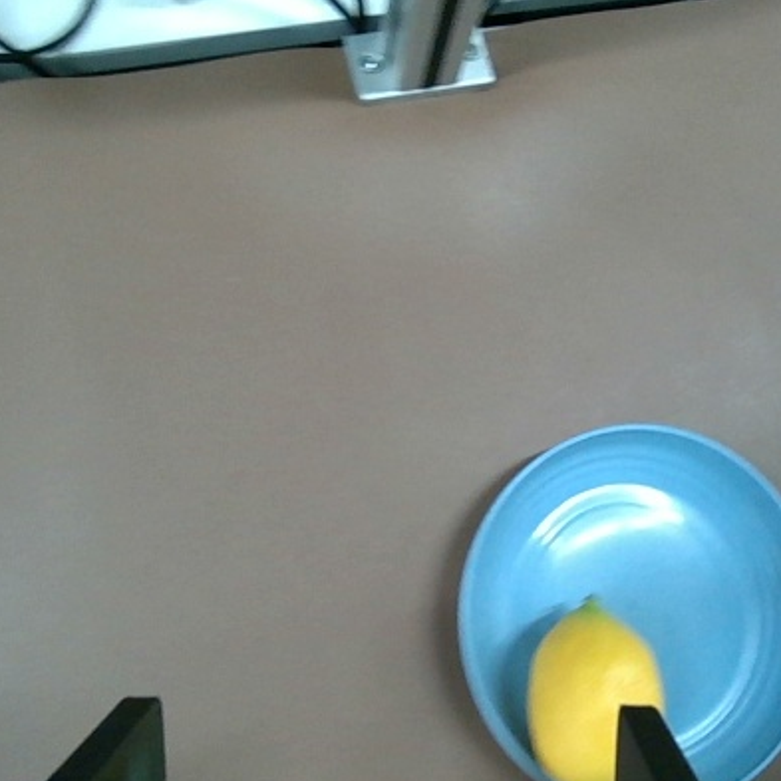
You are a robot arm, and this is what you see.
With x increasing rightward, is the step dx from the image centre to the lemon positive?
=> yes
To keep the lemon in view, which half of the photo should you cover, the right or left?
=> left
